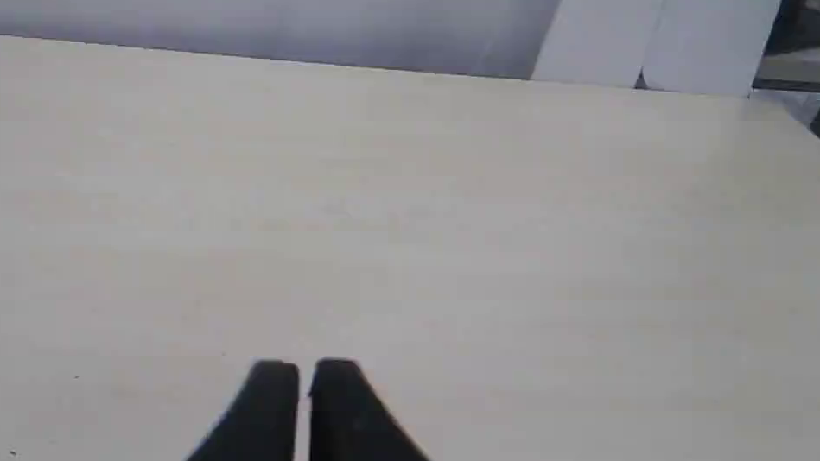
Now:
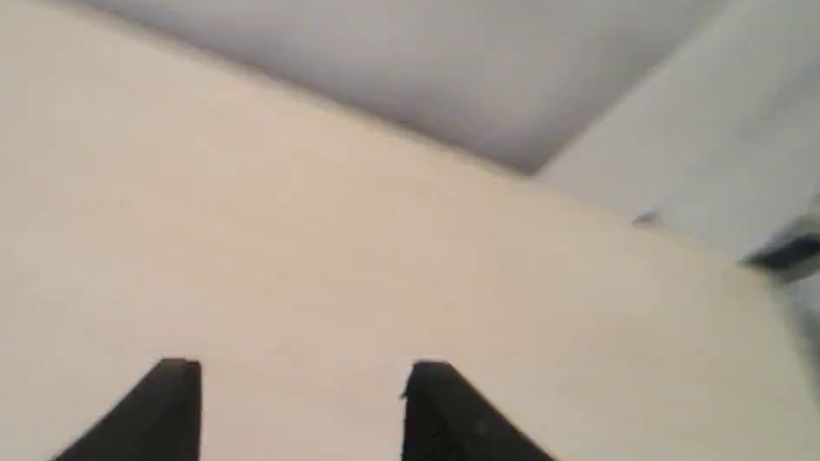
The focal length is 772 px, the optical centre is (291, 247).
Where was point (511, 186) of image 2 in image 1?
[511, 91]
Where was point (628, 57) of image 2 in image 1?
out of view
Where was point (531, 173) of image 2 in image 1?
[527, 78]
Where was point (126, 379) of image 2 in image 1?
[210, 227]
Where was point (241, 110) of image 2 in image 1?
[255, 84]
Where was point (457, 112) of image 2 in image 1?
[439, 43]
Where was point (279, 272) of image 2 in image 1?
[320, 160]
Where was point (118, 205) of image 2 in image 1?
[171, 143]
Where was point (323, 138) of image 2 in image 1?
[331, 88]
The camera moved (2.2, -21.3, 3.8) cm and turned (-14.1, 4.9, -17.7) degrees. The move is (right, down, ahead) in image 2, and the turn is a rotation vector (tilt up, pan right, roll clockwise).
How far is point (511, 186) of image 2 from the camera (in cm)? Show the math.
In image 1: (511, 91)
Lens distortion: small
Without the rotation = (511, 91) rotated by (14.1, -4.9, 17.7) degrees = (523, -41)
Parallax in y = -41 − 186 = -227 px
Pixels from centre = -41 − 247 = -288 px
Depth = (focal length × move down − pixels from centre × move ahead) ÷ parallax = (772 × (-21.3) − (-288) × 3.8) ÷ (-227) = (-16443.6 − (-1094.4)) ÷ (-227) = -15349.2 ÷ (-227) = 67.6 cm
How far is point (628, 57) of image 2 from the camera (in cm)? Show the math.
In image 1: out of view, so can't triangulate
Depth by eye ≈ 59.7 cm
